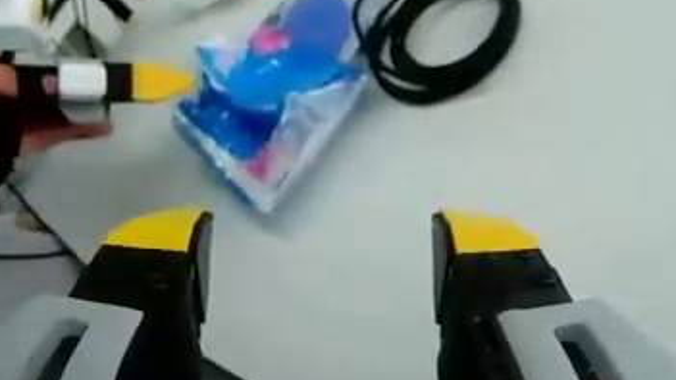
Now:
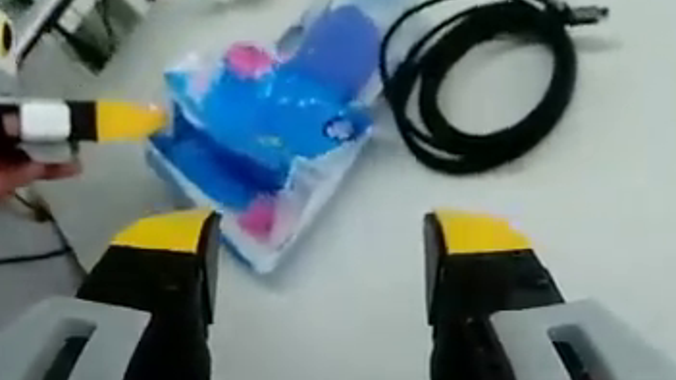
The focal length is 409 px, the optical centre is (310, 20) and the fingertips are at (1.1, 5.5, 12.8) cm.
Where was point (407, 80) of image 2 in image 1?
[378, 37]
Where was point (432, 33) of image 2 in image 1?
out of view
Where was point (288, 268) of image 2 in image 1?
[288, 209]
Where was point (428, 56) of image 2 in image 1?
[394, 19]
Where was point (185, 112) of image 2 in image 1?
[212, 81]
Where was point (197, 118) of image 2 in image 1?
[221, 85]
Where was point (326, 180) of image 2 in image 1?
[323, 123]
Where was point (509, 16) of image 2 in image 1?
out of view
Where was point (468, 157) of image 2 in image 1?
[431, 86]
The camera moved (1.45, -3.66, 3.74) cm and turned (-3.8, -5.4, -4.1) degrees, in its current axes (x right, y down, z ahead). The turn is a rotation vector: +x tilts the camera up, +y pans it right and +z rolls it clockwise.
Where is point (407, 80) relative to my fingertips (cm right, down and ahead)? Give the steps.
Match in image 1: (378, 37)
Lens distortion: small
Corrected for the turn = (378, 37) rotated by (3.8, 5.4, 4.1) degrees = (418, 16)
Disparity in y = 16 − 80 = -64 px
Pixels from centre = 16 − 20 = -4 px
Depth = (focal length × move down − pixels from centre × move ahead) ÷ disparity = (409 × (-3.66) − (-4) × 3.74) ÷ (-64) = (-1496.94 − (-14.96)) ÷ (-64) = -1481.98 ÷ (-64) = 23.2 cm
Right of the camera ≈ 5.6 cm
Down from the camera ≈ 3.5 cm
Offset = (right, down, depth) − fingertips = (5.6, 3.5, 23.2) − (1.1, 5.5, 12.8) = (4.5, -2.0, 10.4) cm
If I closed now, would that point be between the fingertips? no
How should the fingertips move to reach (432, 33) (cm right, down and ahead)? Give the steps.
Match in image 1: out of view, so can't triangulate
Depth ≈ 24.6 cm
Right of the camera ≈ 7.6 cm
Down from the camera ≈ 0.8 cm
Offset = (right, down, depth) − fingertips = (7.6, 0.8, 24.6) − (1.1, 5.5, 12.8) = (6.5, -4.7, 11.8) cm
If I closed now, would that point be between the fingertips? no
